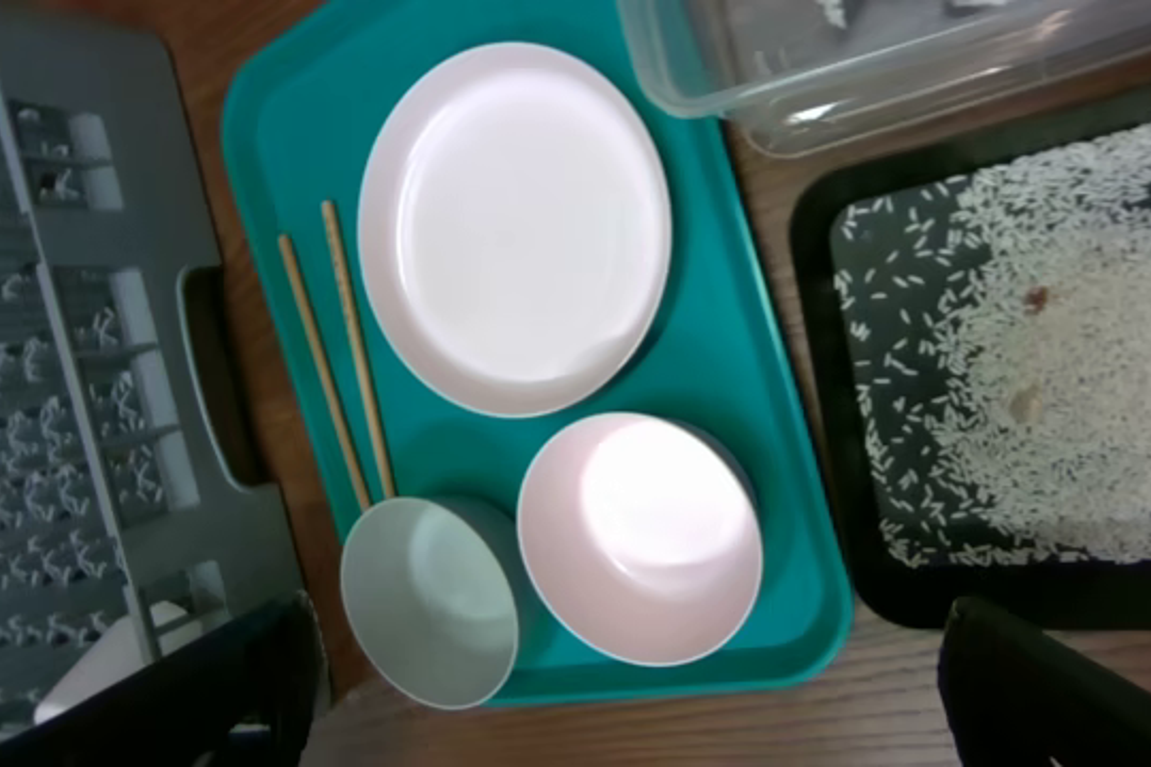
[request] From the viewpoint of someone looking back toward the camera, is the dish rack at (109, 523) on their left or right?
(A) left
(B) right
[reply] (B)
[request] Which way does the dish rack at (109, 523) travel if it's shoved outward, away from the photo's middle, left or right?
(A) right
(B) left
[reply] (B)
